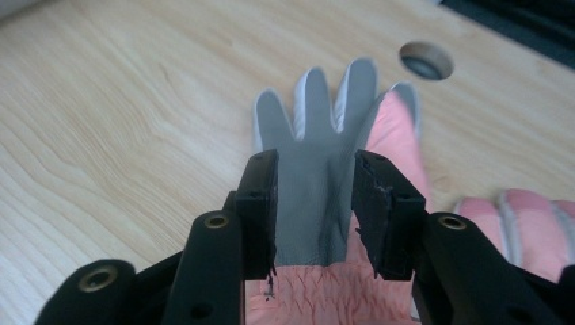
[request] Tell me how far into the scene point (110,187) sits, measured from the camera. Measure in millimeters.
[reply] 186
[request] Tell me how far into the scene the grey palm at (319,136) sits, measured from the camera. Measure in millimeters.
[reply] 188
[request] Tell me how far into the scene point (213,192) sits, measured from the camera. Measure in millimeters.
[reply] 190
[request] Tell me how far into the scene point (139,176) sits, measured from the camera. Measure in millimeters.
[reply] 191
